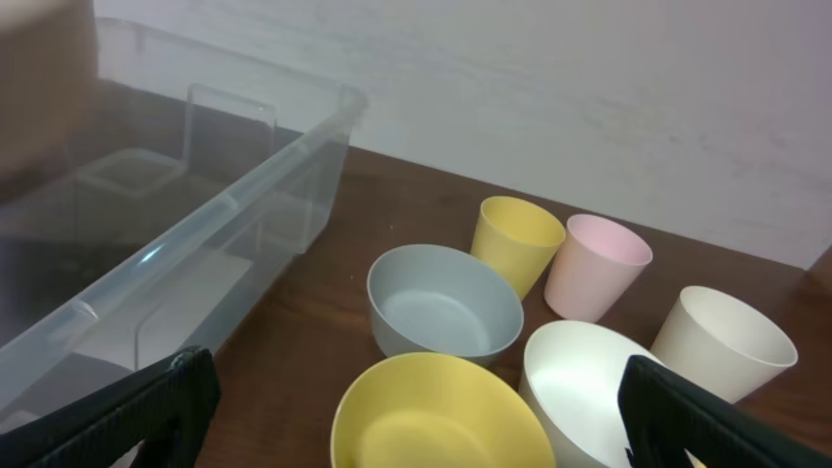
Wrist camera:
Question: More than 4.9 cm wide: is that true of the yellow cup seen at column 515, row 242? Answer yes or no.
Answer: Yes.

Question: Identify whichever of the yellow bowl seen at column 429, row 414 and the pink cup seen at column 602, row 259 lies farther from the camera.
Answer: pink cup

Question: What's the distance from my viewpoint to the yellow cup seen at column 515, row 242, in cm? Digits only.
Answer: 33.5

